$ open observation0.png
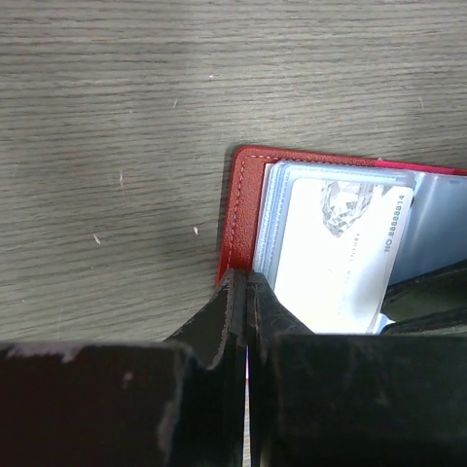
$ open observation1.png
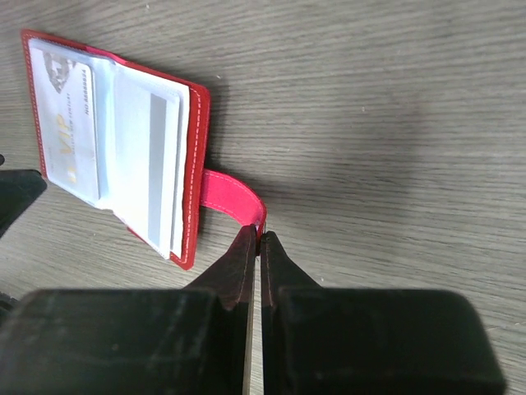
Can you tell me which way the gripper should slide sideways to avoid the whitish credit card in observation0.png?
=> left
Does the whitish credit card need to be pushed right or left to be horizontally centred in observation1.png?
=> right
